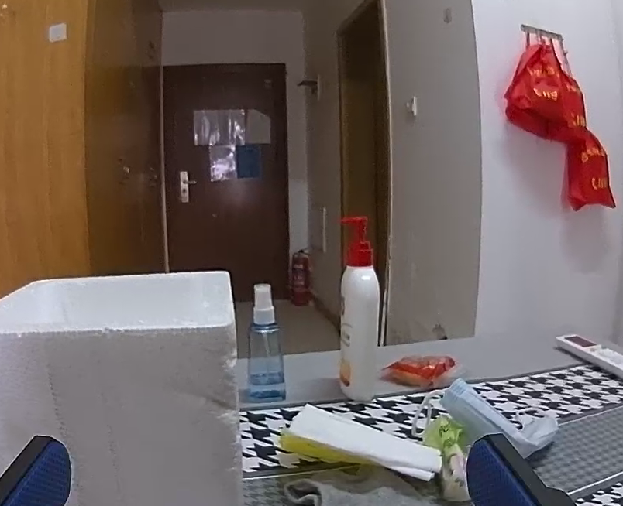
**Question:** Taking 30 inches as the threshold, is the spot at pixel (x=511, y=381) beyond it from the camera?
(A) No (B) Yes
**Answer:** (A) No

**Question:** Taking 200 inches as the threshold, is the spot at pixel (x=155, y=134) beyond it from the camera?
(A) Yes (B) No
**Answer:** (B) No

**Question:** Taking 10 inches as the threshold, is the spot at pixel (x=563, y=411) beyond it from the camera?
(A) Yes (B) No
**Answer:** (A) Yes

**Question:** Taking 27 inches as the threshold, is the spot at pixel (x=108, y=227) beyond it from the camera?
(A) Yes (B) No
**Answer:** (A) Yes

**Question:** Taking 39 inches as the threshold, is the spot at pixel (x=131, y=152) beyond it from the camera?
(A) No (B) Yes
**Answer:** (B) Yes

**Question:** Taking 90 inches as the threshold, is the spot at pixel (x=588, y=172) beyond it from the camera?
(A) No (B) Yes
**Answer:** (A) No

